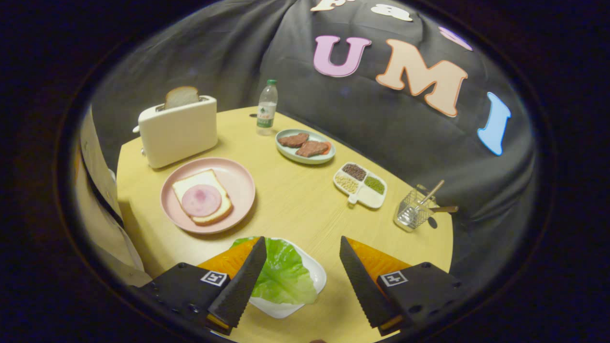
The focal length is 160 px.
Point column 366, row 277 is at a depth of 2.7 inches.
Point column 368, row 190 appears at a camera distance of 16.3 inches.
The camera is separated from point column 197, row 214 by 9.1 inches.
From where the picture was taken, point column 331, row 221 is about 12.8 inches away.
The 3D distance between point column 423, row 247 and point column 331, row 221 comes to 11.4 inches.
